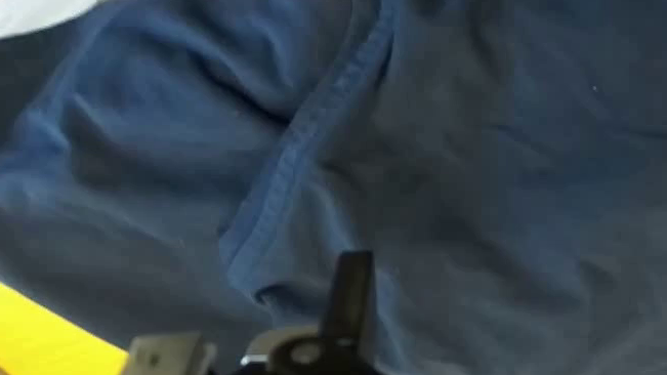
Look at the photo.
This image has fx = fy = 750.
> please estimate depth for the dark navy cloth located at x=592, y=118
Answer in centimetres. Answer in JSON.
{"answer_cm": 22.5}
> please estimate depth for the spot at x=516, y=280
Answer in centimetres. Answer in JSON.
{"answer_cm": 25.2}
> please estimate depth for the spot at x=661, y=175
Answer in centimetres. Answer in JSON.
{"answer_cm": 22.4}
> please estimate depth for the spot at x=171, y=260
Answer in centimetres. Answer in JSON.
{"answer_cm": 30.6}
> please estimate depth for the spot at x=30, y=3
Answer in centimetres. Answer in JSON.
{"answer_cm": 88.9}
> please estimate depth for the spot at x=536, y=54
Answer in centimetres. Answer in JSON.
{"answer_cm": 22.7}
